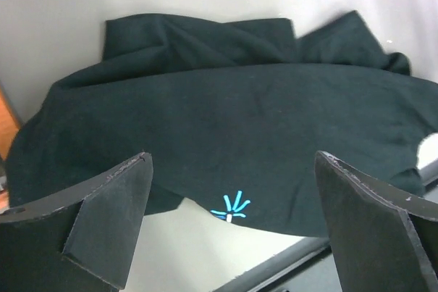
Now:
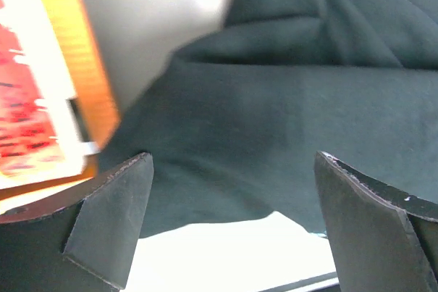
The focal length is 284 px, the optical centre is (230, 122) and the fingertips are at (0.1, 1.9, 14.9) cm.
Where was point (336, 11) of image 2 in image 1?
[179, 40]
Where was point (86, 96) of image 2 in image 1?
out of view
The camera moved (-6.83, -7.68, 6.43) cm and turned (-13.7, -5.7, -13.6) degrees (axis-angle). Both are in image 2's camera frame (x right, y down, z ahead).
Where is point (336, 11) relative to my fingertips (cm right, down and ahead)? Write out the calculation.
In image 1: (179, 40)
Lens distortion: small
With the camera's turn undone = (179, 40) rotated by (13.7, 5.7, 13.6) degrees = (235, -47)
Parallax in x = 235 - 336 = -101 px
Pixels from centre = 235 - 230 = 5 px
Depth = (focal length * move right - pixels from centre * move ahead) / parallax = (284 * (-6.83) - 5 * 6.43) / (-101) = (-1939.72 - 32.15) / (-101) = -1971.87 / (-101) = 19.5 cm
Right of the camera = (x - centre x) * depth / focal length = (336 - 230) * 19.5 / 284 = 7.3 cm
Down from the camera = (y - centre y) * depth / focal length = (11 - 122) * 19.5 / 284 = -7.6 cm
From the fingertips = (right, down, depth) - fingertips = (7.3, -7.6, 19.5) - (0.1, 1.9, 14.9) = (7.2, -9.5, 4.6) cm
Between the fingers? no
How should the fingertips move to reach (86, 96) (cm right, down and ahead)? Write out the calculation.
In image 1: out of view, so can't triangulate
Depth ≈ 17.3 cm
Right of the camera = (x - centre x) * depth / focal length = (86 - 230) * 17.3 / 284 = -8.8 cm
Down from the camera = (y - centre y) * depth / focal length = (96 - 122) * 17.3 / 284 = -1.6 cm
From the fingertips = (right, down, depth) - fingertips = (-8.8, -1.6, 17.3) - (0.1, 1.9, 14.9) = (-8.9, -3.5, 2.4) cm
Between the fingers? no
